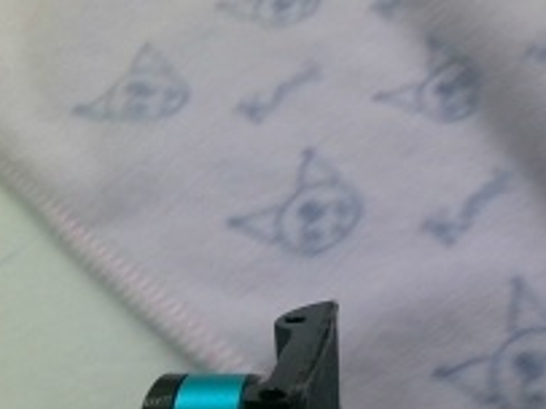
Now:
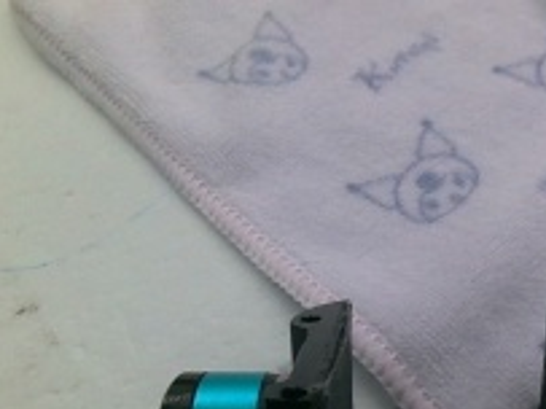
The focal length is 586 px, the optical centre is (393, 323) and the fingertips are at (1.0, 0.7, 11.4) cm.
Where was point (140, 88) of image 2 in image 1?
[11, 126]
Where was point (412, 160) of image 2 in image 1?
[294, 190]
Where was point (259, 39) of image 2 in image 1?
[137, 72]
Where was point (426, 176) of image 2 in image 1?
[308, 206]
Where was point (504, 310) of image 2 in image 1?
[392, 338]
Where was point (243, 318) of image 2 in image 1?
[117, 364]
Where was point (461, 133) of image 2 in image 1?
[343, 161]
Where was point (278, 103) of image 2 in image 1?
[157, 138]
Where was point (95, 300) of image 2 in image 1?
out of view
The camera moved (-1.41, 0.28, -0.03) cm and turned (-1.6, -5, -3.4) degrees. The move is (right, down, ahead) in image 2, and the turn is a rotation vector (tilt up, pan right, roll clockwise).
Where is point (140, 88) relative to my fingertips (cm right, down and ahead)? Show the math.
In image 1: (11, 126)
Lens distortion: small
Corrected for the turn = (11, 126) rotated by (1.6, 5, 3.4) degrees = (89, 98)
Parallax in x = 89 - 140 = -51 px
Pixels from centre = 89 - 393 = -304 px
Depth = (focal length * move right - pixels from centre * move ahead) / parallax = (586 * (-1.41) - (-304) * (-0.03)) / (-51) = (-826.26 - 9.12) / (-51) = -835.38 / (-51) = 16.4 cm
Right of the camera = (x - centre x) * depth / focal length = (140 - 393) * 16.4 / 586 = -7.1 cm
Down from the camera = (y - centre y) * depth / focal length = (88 - 323) * 16.4 / 586 = -6.6 cm
From the fingertips = (right, down, depth) - fingertips = (-7.1, -6.6, 16.4) - (1.0, 0.7, 11.4) = (-8.1, -7.3, 5.0) cm
If I closed now, would that point be between the fingertips? no
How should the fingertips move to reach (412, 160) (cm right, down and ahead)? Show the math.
In image 1: (294, 190)
Lens distortion: small
Corrected for the turn = (294, 190) rotated by (1.6, 5, 3.4) degrees = (354, 170)
Parallax in x = 354 - 412 = -58 px
Pixels from centre = 354 - 393 = -39 px
Depth = (focal length * move right - pixels from centre * move ahead) / parallax = (586 * (-1.41) - (-39) * (-0.03)) / (-58) = (-826.26 - 1.17) / (-58) = -827.43 / (-58) = 14.3 cm
Right of the camera = (x - centre x) * depth / focal length = (412 - 393) * 14.3 / 586 = 0.5 cm
Down from the camera = (y - centre y) * depth / focal length = (160 - 323) * 14.3 / 586 = -4.0 cm
From the fingertips = (right, down, depth) - fingertips = (0.5, -4.0, 14.3) - (1.0, 0.7, 11.4) = (-0.5, -4.7, 2.9) cm
If I closed now, would that point be between the fingertips? no
